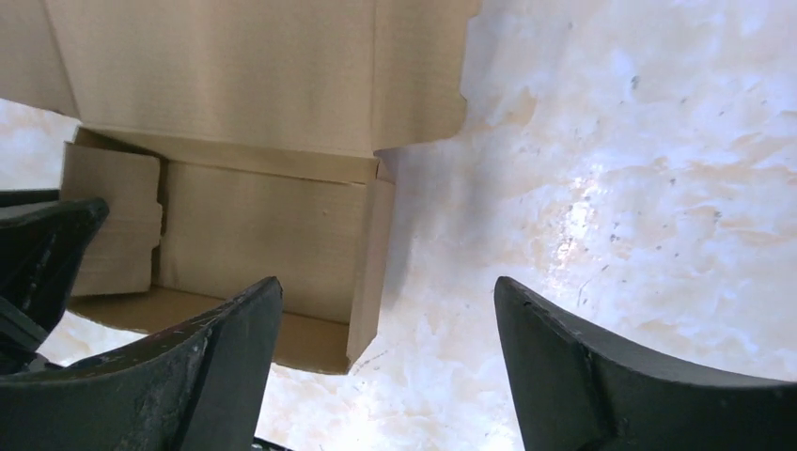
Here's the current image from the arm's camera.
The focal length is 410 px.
Question: Let me know the depth of the box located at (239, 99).
[a] 8.9 cm
[b] 28.4 cm
[c] 19.3 cm
[d] 13.1 cm
Answer: c

Question: Gripper needs to go left or right to reach the box?
[a] left
[b] right
Answer: a

